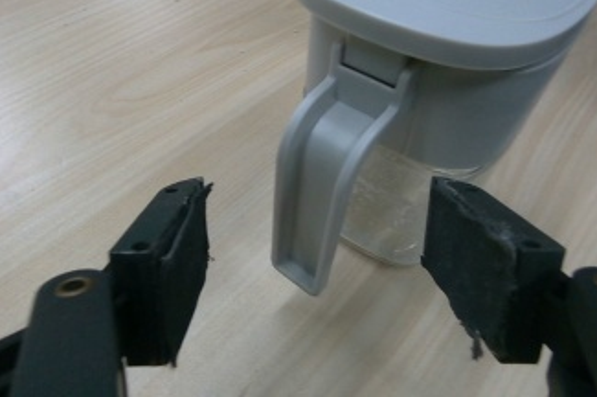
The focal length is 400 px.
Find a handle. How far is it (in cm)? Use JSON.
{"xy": [348, 111], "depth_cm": 10.9}
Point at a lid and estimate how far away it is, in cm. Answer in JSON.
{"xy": [469, 11], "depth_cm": 9.2}
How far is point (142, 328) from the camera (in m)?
0.071
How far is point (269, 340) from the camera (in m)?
0.158
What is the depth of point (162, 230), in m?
0.075
